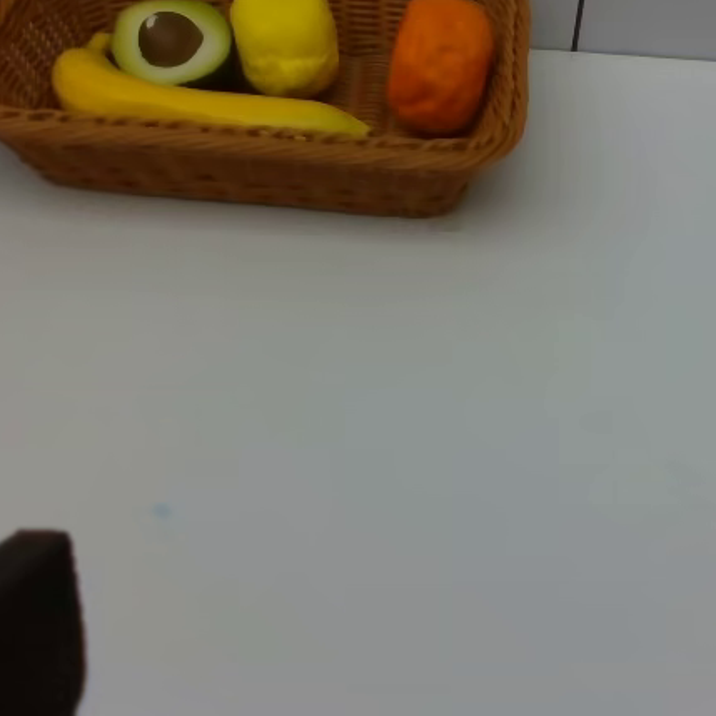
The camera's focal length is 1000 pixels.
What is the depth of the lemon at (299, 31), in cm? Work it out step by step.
Actual size: about 5.5 cm
Endpoints: (239, 48), (334, 22)
Size in pixels = sqrt((334 - 239)^2 + (48 - 22)^2) = 98 px
Depth = focal length * actual size / size in pixels = 1000 * 5.5 / 98 = 56.1 cm
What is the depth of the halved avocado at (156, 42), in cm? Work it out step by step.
Actual size: about 6.8 cm
Endpoints: (112, 42), (231, 42)
Size in pixels = 231 - 112 = 119 px
Depth = focal length * actual size / size in pixels = 1000 * 6.8 / 119 = 57.1 cm
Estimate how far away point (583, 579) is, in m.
0.41
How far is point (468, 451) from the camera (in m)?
0.45
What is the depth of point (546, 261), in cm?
54.1
